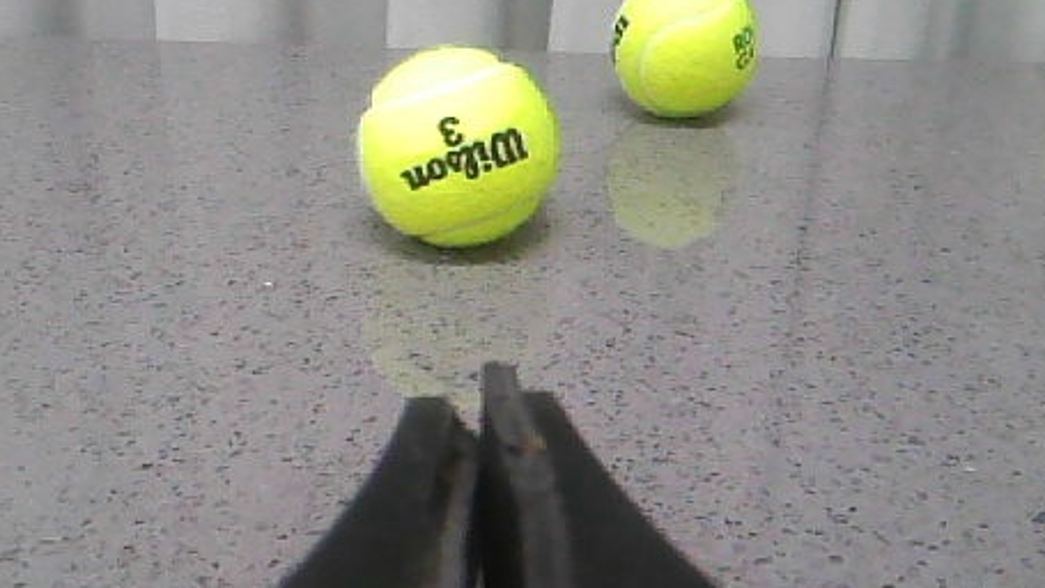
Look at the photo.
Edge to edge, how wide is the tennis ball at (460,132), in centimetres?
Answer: My estimate is 6.9 cm.
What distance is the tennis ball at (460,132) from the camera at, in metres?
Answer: The depth is 0.369 m.
